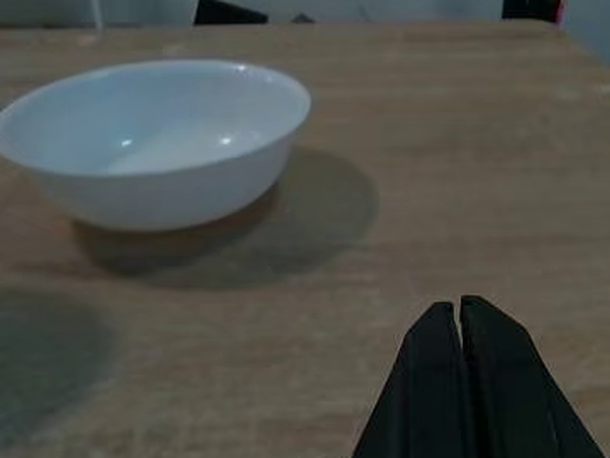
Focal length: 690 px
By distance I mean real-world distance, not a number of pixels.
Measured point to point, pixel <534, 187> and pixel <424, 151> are 72 mm apart.
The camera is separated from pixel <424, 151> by 404 mm.
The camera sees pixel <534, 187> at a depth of 360 mm.
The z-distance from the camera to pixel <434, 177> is 375 mm.
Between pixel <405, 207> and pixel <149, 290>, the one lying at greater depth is pixel <405, 207>.
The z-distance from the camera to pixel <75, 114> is 383 mm.
